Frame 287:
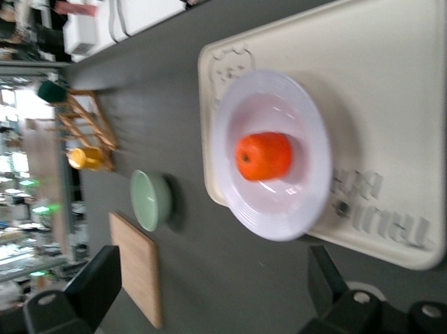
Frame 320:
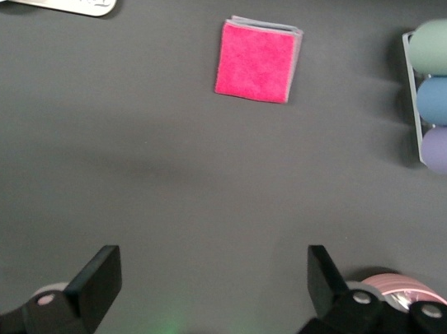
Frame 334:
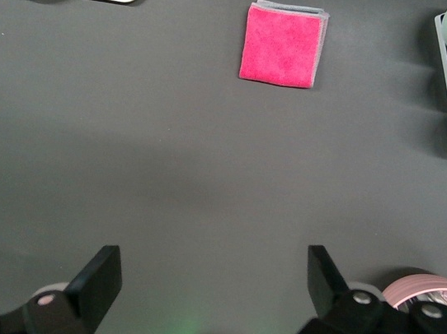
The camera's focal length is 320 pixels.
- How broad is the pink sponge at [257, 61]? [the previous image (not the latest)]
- Around 4.9 inches
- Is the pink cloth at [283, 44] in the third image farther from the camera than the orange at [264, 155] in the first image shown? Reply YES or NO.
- YES
